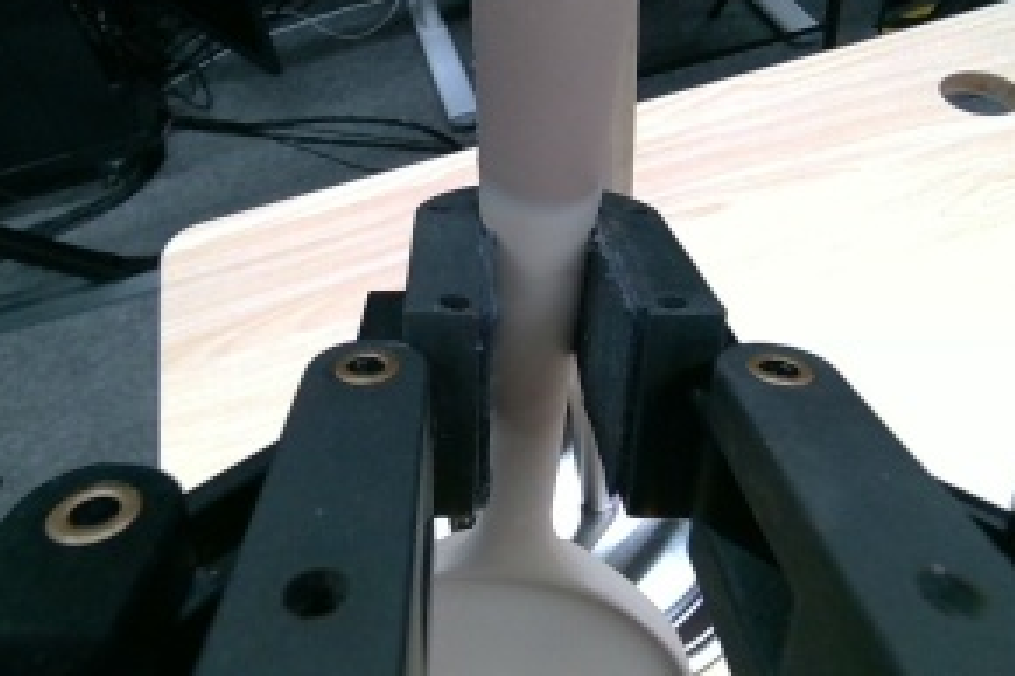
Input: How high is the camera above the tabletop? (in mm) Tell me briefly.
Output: The camera is 335 millimeters above the tabletop.
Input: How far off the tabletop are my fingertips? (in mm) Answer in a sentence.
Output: To bring its tips level with the tabletop, the hand must descend 252 millimeters.
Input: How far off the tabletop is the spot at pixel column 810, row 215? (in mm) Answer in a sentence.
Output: Relative to the tabletop, the height of the spot at pixel column 810, row 215 is 0 millimeters.
